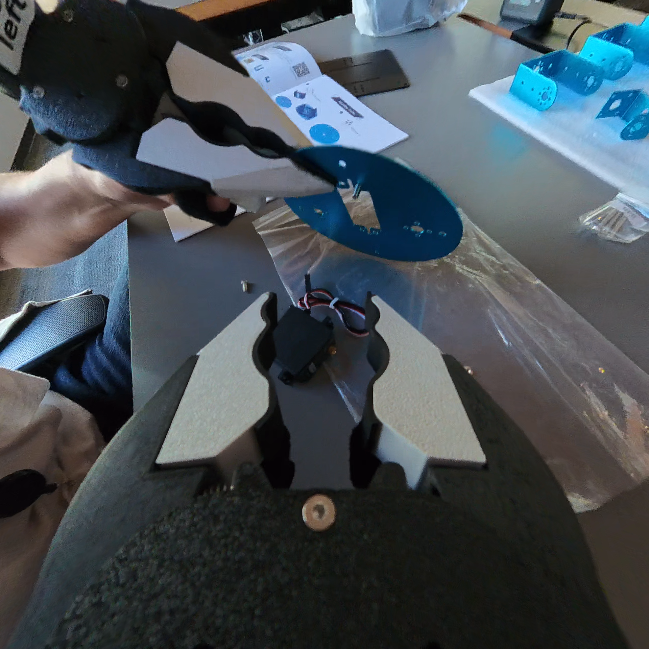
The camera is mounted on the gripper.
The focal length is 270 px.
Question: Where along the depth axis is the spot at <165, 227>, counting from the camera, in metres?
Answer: 0.292

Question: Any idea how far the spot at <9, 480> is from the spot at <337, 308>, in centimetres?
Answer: 27.3

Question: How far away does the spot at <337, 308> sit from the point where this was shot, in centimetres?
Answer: 21.1

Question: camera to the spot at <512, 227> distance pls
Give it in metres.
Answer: 0.235

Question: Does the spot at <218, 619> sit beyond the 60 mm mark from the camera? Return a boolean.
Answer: False

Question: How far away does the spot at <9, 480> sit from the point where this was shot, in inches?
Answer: 7.9

